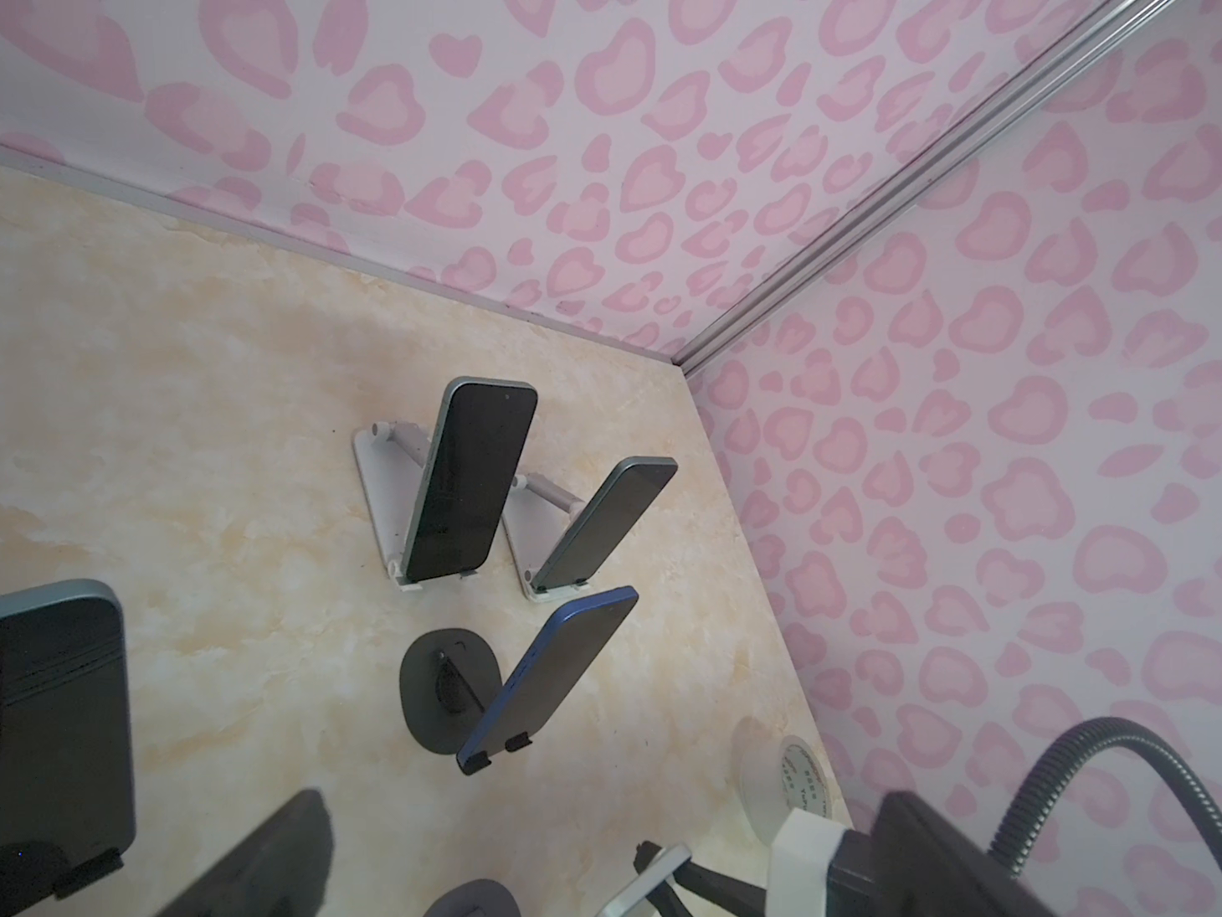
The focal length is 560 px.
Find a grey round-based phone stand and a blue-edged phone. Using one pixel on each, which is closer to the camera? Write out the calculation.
Grey round-based phone stand: at (450, 685), depth ≈ 40.8 cm
Blue-edged phone: at (573, 636), depth ≈ 31.7 cm
Comparison: 31.7 < 40.8
Closer: blue-edged phone
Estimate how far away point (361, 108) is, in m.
0.425
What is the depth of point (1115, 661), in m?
0.578
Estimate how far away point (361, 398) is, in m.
0.458
